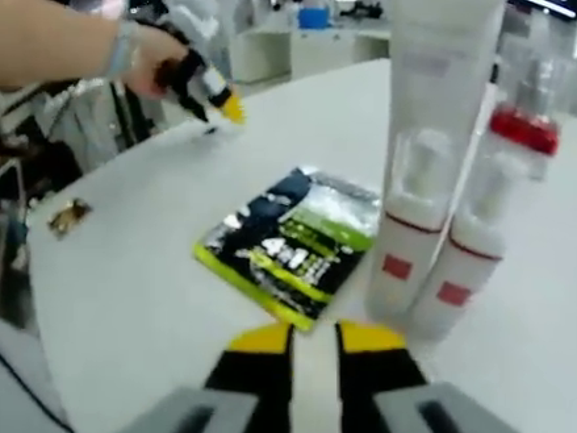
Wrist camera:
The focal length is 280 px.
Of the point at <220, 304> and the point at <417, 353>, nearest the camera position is the point at <417, 353>.
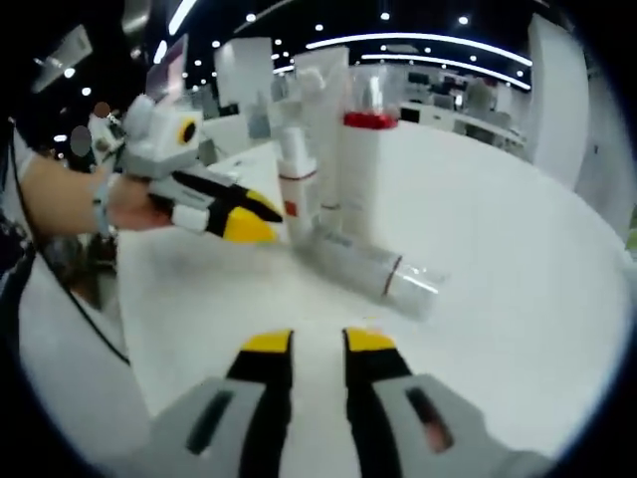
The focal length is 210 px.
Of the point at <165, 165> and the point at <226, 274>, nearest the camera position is the point at <165, 165>.
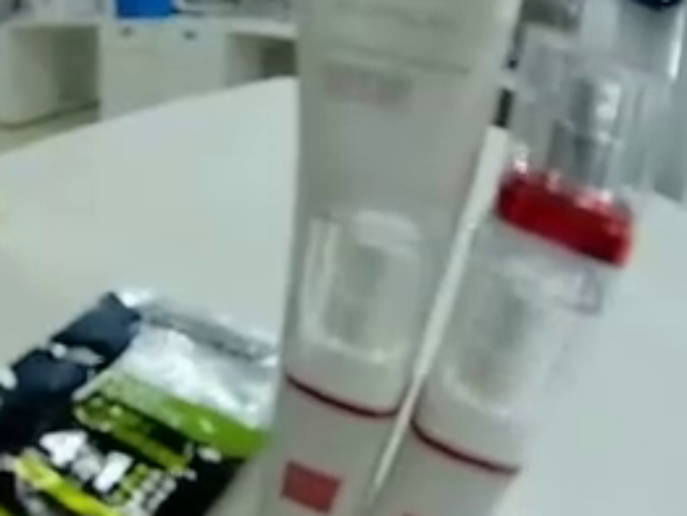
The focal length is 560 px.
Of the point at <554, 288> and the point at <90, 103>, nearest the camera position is the point at <554, 288>.
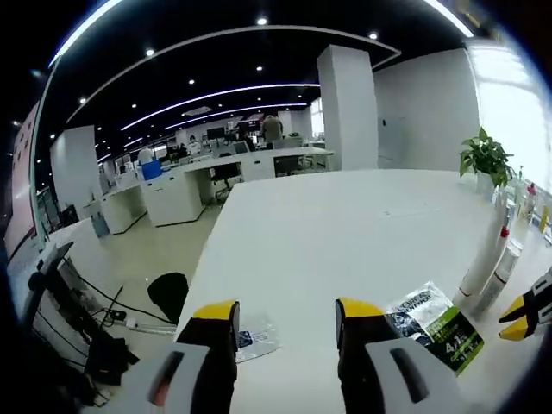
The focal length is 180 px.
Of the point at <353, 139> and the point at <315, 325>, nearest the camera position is the point at <315, 325>.
